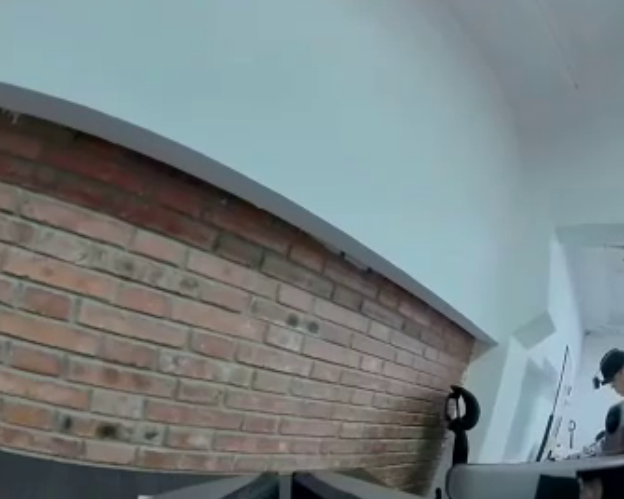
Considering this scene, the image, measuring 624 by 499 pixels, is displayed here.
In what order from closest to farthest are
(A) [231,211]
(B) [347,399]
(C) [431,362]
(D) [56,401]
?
(D) [56,401] < (A) [231,211] < (B) [347,399] < (C) [431,362]

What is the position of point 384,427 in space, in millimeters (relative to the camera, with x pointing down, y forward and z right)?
(645, 895, 290)

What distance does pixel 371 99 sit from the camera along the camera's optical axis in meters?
0.82

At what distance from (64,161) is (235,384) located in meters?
0.63

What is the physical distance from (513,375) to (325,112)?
152.7 cm

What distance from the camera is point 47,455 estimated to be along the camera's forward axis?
1.050 ft

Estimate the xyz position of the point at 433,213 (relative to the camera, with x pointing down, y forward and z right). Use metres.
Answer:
(-0.131, 0.936, 0.398)

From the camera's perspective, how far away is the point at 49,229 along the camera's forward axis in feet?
1.42

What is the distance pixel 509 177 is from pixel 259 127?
1566 millimetres

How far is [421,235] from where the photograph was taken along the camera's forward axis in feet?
2.89

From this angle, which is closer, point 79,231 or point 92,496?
point 92,496

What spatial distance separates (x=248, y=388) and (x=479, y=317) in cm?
102.1

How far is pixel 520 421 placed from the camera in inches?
61.73

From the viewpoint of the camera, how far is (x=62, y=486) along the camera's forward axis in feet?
0.89

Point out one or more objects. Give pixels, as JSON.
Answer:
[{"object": "person", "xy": [617, 403]}]

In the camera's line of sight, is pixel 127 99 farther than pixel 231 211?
No

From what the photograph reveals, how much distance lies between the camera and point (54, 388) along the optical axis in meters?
0.37

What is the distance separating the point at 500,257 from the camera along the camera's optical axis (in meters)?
1.31
